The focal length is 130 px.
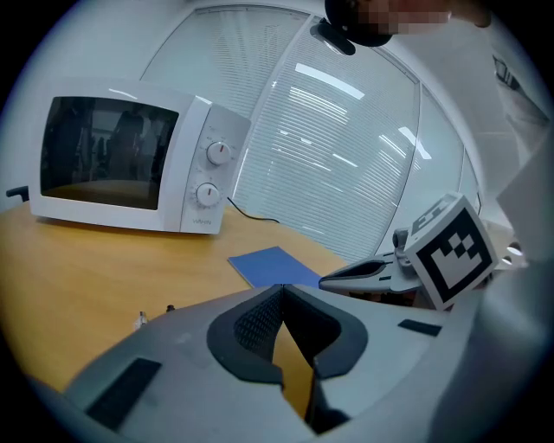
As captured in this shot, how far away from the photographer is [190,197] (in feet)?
0.668

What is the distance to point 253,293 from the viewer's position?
0.087m

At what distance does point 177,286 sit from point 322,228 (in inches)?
29.15

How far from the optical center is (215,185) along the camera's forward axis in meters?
0.223

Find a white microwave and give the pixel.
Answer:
(131, 163)

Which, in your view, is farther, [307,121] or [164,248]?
[307,121]

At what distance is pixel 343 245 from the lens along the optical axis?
0.794 metres

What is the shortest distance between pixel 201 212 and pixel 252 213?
37.5 centimetres

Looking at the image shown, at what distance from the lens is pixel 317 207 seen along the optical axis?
72.7 centimetres

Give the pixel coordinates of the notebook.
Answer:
(273, 266)

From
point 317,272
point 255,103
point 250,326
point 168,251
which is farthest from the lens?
point 255,103

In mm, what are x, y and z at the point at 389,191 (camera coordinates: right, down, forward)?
(737, -198, 714)

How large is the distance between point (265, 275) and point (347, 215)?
27.57 inches

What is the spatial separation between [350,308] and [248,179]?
703mm

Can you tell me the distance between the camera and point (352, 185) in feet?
2.300

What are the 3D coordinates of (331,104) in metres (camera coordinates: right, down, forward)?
(0.303, -0.673, 0.571)

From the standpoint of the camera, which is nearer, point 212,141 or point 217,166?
point 212,141

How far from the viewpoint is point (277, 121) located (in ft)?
1.962

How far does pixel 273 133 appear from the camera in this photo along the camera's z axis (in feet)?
2.022
